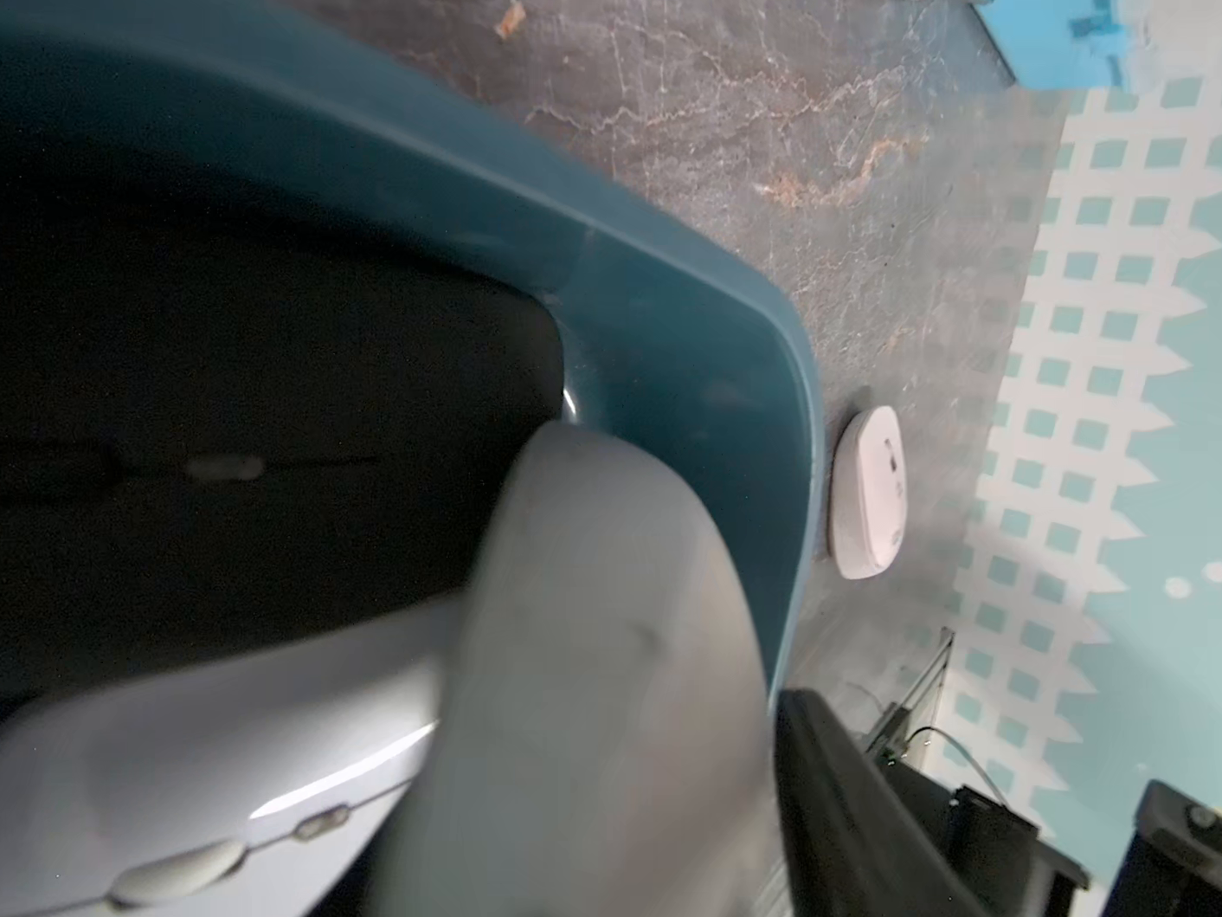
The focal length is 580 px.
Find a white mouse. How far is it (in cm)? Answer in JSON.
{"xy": [871, 477], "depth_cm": 30.7}
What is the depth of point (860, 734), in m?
0.498
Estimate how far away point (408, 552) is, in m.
0.101
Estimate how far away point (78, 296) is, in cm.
6.6
